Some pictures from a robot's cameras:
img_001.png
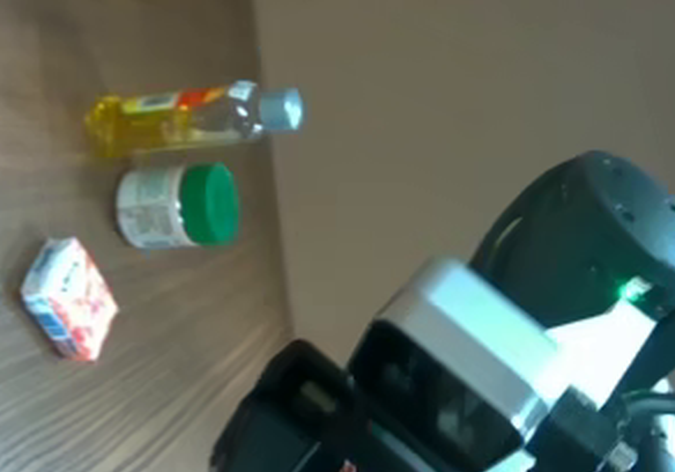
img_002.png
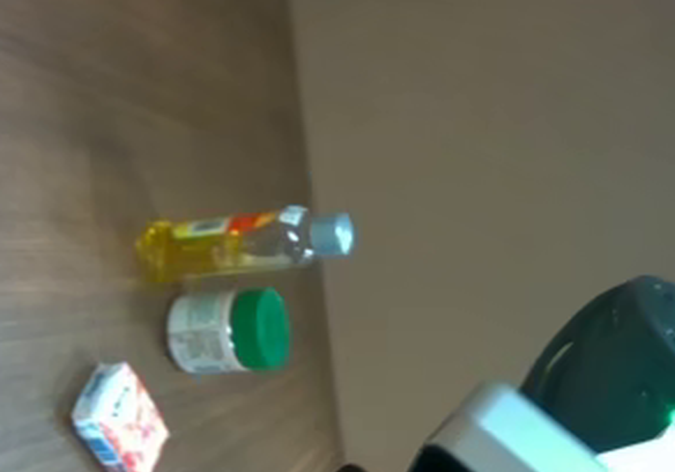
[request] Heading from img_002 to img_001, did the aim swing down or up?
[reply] Down
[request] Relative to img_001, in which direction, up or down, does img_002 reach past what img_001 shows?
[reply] Up
